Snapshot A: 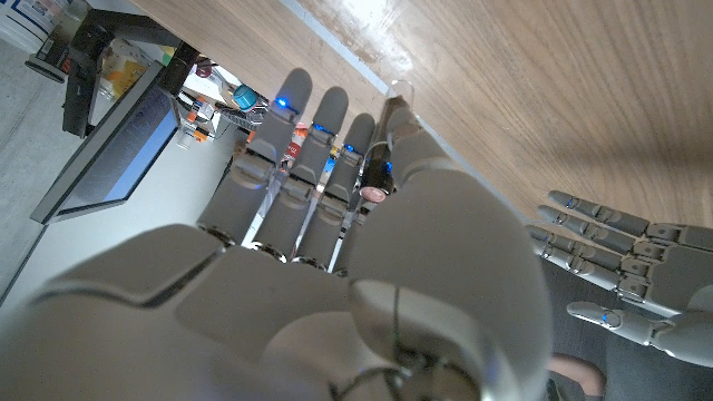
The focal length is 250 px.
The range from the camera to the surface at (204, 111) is 1.07 m.
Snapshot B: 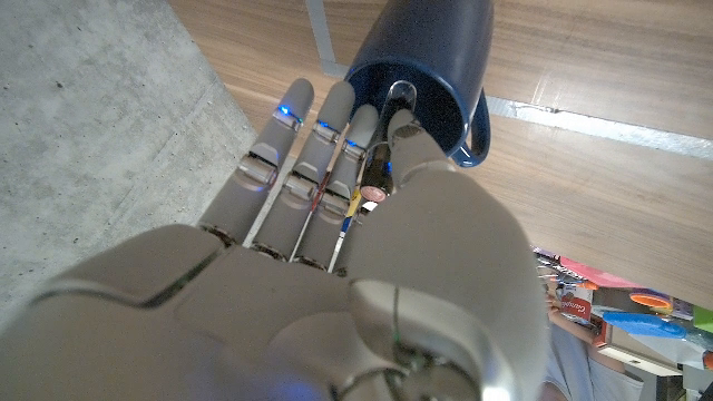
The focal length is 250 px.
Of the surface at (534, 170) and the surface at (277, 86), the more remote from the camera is the surface at (277, 86).
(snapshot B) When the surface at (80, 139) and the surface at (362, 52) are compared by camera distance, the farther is the surface at (80, 139).
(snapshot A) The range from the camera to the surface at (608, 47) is 0.20 m.
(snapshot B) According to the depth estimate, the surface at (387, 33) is 0.14 m from the camera.
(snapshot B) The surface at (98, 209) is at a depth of 0.32 m.
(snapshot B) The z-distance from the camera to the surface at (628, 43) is 0.16 m.
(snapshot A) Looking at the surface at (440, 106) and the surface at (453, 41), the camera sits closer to the surface at (453, 41).
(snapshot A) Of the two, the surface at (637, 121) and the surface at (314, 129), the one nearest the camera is the surface at (314, 129).
